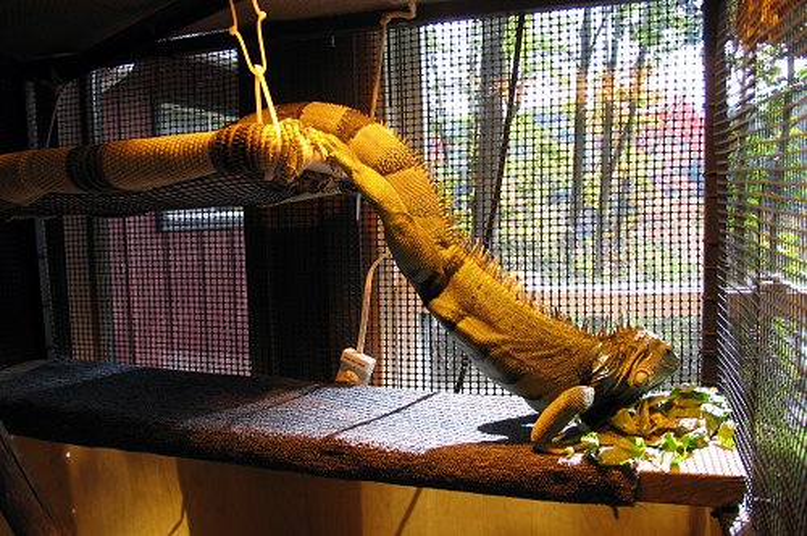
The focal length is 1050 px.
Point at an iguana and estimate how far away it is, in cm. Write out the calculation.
Position in the image: (486, 289)
Edge pixels: (296, 105), (612, 409)
Apparent span = √((612 - 296)² + (409 - 105)²) = 438 px
True span ≈ 44.8 cm
Distance from the camera = focal length × true span / apparent span = 1050 × 44.8 / 438 = 107.4 cm
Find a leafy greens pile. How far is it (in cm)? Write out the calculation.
Position in the image: (664, 428)
Edge pixels: (583, 449), (730, 410)
Apparent span = √((730 - 583)² + (449 - 410)²) = 152 px
True span ≈ 15.1 cm
Distance from the camera = focal length × true span / apparent span = 1050 × 15.1 / 152 = 104.3 cm
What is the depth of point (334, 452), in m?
1.070
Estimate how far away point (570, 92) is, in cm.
126.8
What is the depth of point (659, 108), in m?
1.227
